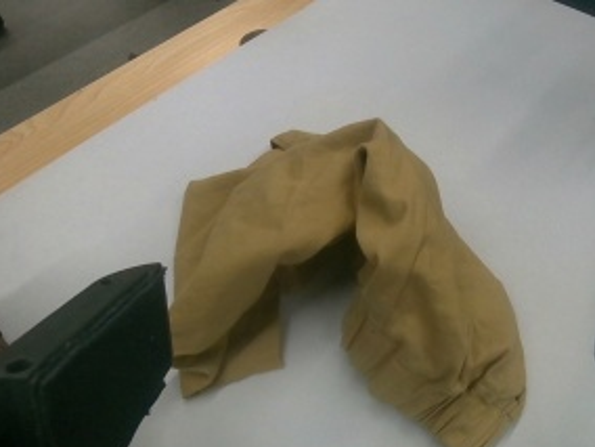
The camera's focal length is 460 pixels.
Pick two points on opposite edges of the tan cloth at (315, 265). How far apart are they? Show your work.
Real span ≈ 22.9 cm
Edge pixels: (181, 234), (511, 312)
Span in pixels = √((511 − 181)² + (312 − 234)²) = 339 px
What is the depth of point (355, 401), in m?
0.277
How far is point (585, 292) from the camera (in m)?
0.315
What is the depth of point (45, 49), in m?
1.456
